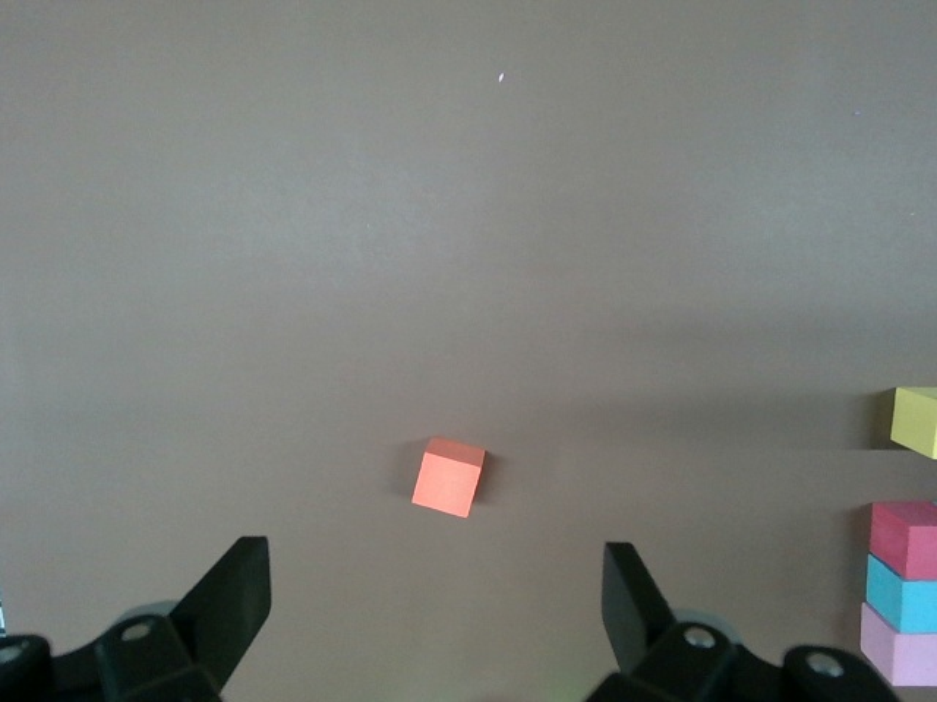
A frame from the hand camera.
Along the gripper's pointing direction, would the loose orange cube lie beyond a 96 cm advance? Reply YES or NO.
NO
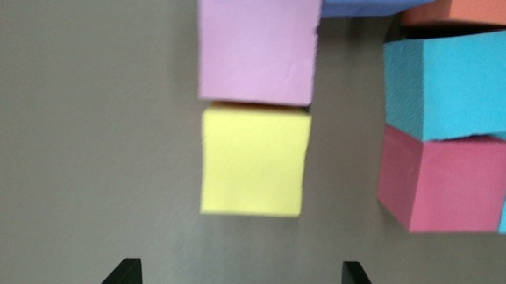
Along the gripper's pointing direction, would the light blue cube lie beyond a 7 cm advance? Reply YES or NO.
NO
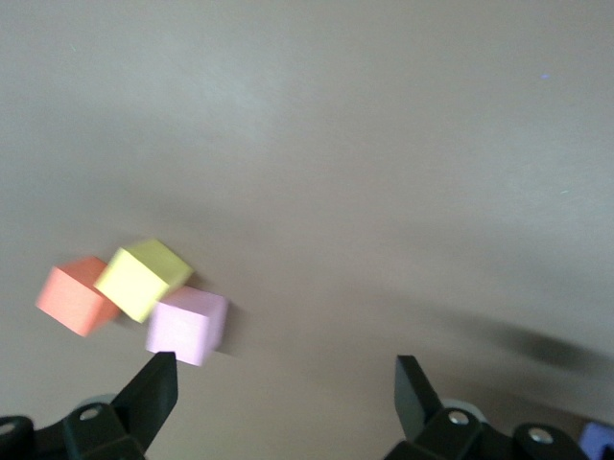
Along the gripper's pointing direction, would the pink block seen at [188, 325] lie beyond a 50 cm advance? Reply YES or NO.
NO
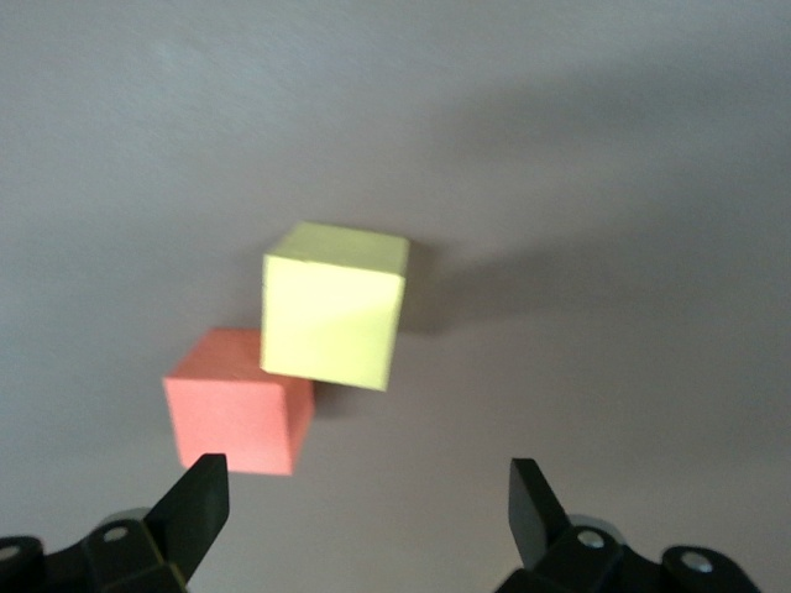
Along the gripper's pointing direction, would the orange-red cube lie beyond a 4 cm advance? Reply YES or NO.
YES
